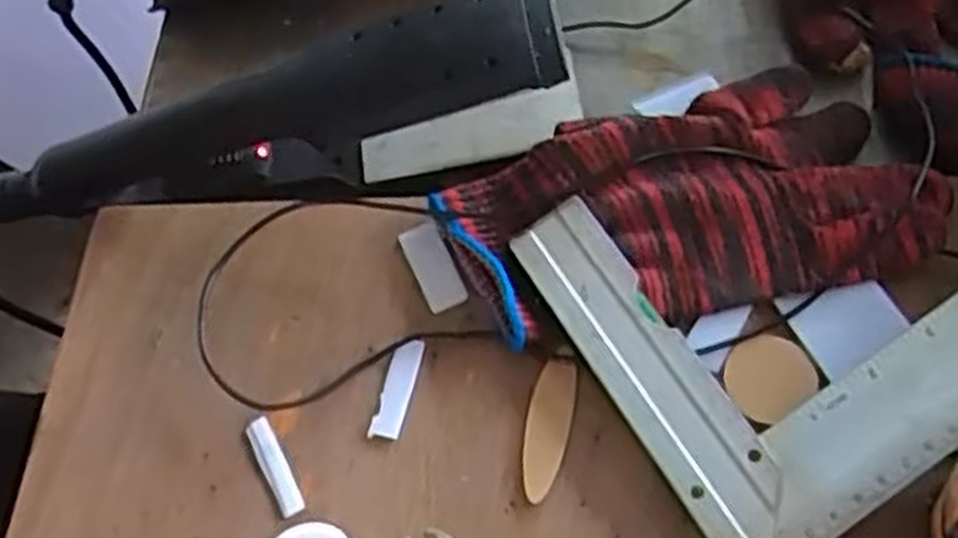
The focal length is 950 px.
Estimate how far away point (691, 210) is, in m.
0.373
